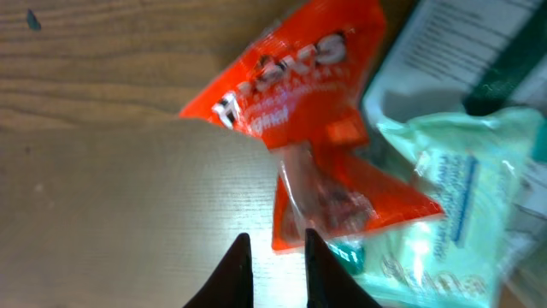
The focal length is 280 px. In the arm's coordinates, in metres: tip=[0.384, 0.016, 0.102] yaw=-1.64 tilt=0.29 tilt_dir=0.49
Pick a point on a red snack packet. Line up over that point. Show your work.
Red snack packet: pixel (282, 97)
Spot straight below the gripper: (293, 183)
Error right in the picture ≈ -0.007 m
Error up in the picture ≈ 0.054 m
Picture right, in the arm's axes = (cos(yaw), sin(yaw)) = (cos(-1.64), sin(-1.64)) = (-0.069, -0.998)
Picture up, in the arm's axes = (-sin(yaw), cos(yaw)) = (0.998, -0.069)
Move = error right * picture right + error up * picture up = -0.007 * (-0.069, -0.998) + 0.054 * (0.998, -0.069) = (0.054, 0.003) m
Goal = tip + move = (0.384, 0.016) + (0.054, 0.003) = (0.438, 0.019) m
Distance to move = sqrt(0.054^2 + 0.003^2) = 0.054 m
Lined up to begin with (within 0.02 m)? 0.054 >= 0.02, so no
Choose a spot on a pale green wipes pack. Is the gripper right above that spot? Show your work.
Pale green wipes pack: pixel (433, 257)
Spot straight below the gripper: (293, 183)
Error right in the picture ≈ 0.085 m
Error up in the picture ≈ -0.038 m
Picture right, in the arm's axes = (cos(yaw), sin(yaw)) = (cos(-1.64), sin(-1.64)) = (-0.069, -0.998)
Picture up, in the arm's axes = (-sin(yaw), cos(yaw)) = (0.998, -0.069)
Move = error right * picture right + error up * picture up = 0.085 * (-0.069, -0.998) + (-0.038) * (0.998, -0.069) = (-0.044, -0.082) m
Goal = tip + move = (0.384, 0.016) + (-0.044, -0.082) = (0.340, -0.066) m
Distance to move = sqrt((-0.044)^2 + (-0.082)^2) = 0.093 m
Lined up (within 0.02 m)? 0.093 >= 0.02, so no
